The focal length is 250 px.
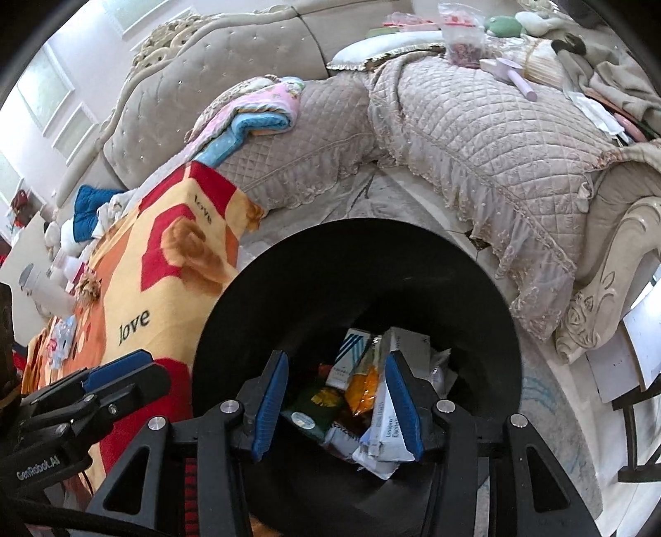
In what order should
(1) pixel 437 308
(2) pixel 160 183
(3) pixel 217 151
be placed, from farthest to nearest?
(3) pixel 217 151 → (2) pixel 160 183 → (1) pixel 437 308

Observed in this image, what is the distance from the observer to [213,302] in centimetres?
24.2

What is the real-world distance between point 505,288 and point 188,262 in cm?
67.1

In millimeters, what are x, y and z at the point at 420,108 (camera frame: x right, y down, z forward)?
(254, -535, 559)

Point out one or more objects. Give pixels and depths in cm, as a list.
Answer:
- quilted beige sofa (474, 123): 39.4 cm
- round black trash bin (474, 298): 13.8 cm
- white tablet box (386, 430): 18.7 cm
- green biscuit packet (313, 406): 25.0 cm
- orange wrapper (361, 386): 23.2 cm
- blue-striped box (351, 351): 28.6 cm

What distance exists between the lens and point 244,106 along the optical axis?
0.659m

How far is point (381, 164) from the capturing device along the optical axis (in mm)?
980

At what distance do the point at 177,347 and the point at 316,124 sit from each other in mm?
917

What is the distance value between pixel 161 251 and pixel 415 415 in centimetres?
28.4

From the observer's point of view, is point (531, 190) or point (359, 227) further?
point (531, 190)

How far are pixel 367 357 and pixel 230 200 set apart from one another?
433 mm

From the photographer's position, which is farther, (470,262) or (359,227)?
(359,227)

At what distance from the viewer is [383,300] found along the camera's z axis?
23.3 centimetres

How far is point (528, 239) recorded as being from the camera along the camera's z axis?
38.2 cm

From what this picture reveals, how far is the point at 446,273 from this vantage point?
0.507 ft

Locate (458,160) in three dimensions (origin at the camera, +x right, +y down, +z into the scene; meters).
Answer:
(0.314, -0.333, 0.515)

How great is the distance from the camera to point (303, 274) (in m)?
0.203

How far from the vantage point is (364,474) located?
0.205 meters
